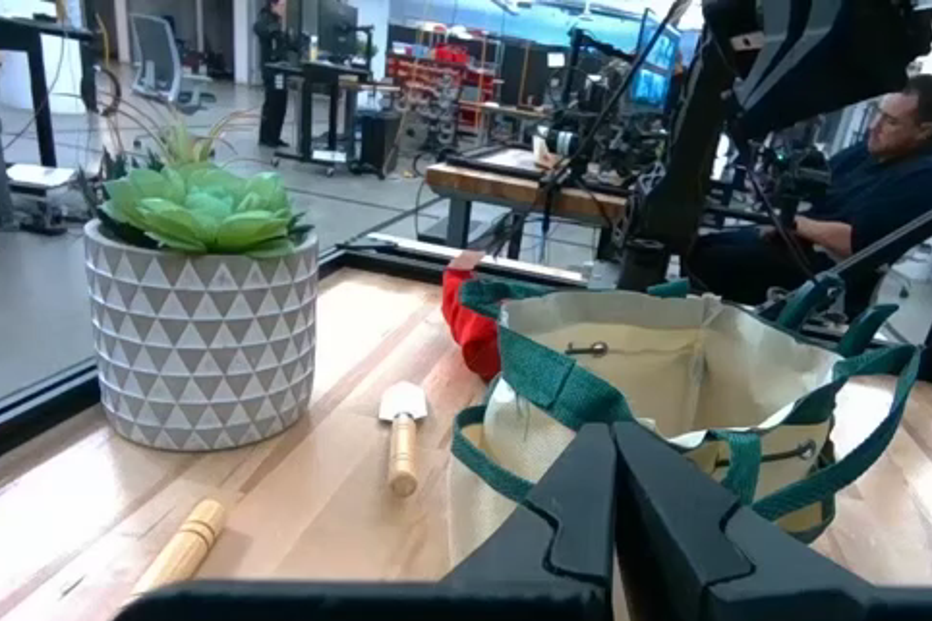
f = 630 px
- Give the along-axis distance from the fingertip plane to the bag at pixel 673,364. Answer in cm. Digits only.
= 23.4
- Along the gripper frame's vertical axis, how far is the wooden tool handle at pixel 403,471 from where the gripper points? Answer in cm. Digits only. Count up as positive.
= -14.0
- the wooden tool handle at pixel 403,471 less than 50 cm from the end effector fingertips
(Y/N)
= Y
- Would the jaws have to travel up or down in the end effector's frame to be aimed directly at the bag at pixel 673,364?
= down
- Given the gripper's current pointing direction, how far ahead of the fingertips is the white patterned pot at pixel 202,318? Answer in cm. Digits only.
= 24.9
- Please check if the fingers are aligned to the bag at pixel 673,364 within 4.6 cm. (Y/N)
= N
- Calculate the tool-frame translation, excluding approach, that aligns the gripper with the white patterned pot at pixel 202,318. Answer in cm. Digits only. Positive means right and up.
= (-21.4, -4.8)
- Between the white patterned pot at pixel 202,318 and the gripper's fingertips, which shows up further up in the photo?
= the white patterned pot at pixel 202,318
